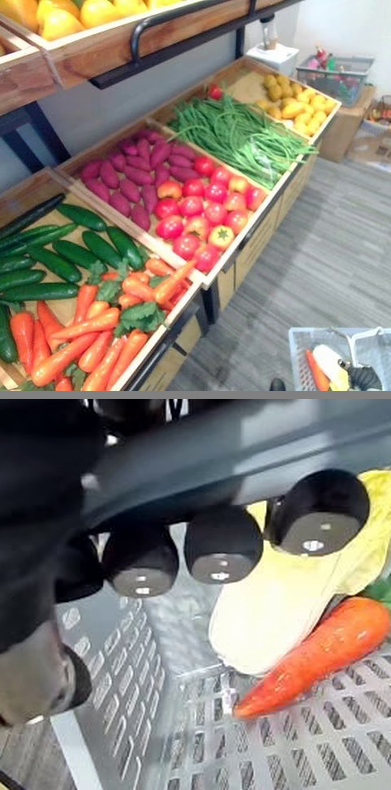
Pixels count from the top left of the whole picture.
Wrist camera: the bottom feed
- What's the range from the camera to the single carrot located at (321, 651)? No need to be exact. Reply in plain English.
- Approximately 334 mm.
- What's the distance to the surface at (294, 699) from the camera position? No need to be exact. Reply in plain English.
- Approximately 326 mm.
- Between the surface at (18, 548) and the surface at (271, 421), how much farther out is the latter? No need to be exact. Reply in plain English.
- The surface at (271, 421) is farther by 25 mm.
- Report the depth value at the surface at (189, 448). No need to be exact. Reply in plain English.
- Around 84 mm.
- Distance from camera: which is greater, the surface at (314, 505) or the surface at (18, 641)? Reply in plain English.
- The surface at (314, 505) is farther.
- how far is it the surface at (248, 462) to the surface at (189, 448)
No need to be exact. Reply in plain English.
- roughly 12 mm
